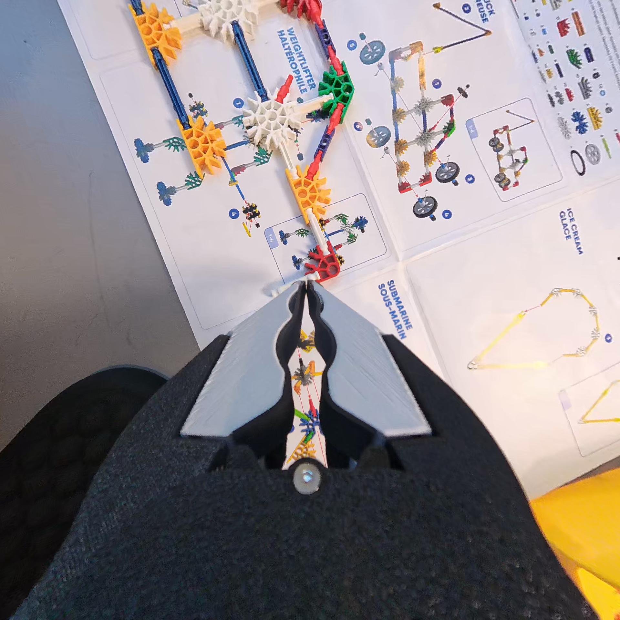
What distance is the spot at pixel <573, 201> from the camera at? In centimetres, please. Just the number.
19.1

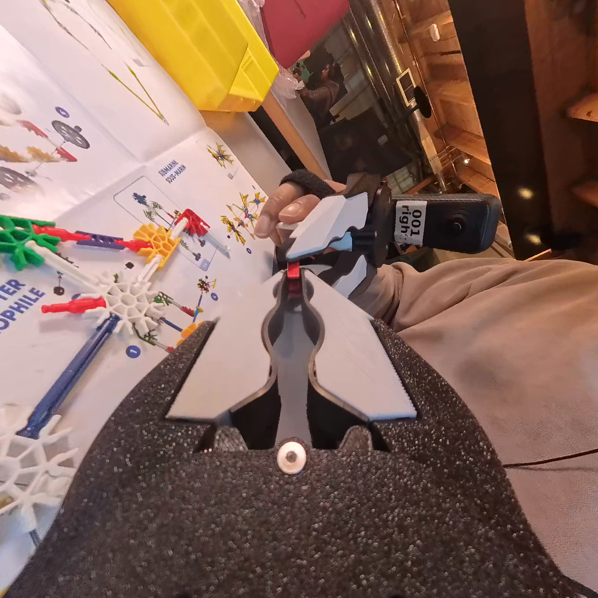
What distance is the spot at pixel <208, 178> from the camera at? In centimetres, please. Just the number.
26.8

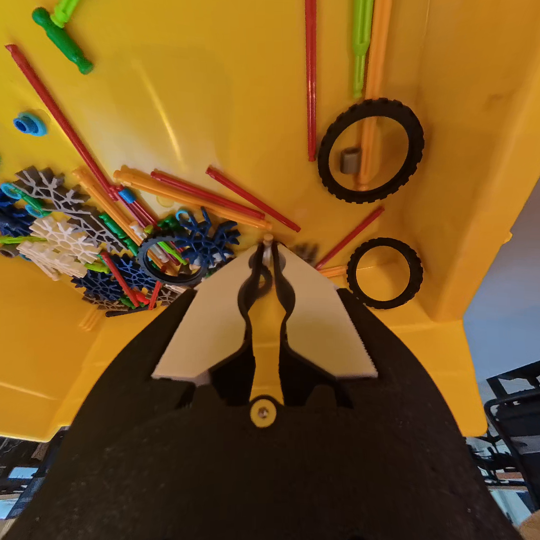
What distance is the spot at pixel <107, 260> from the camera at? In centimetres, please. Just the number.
15.5

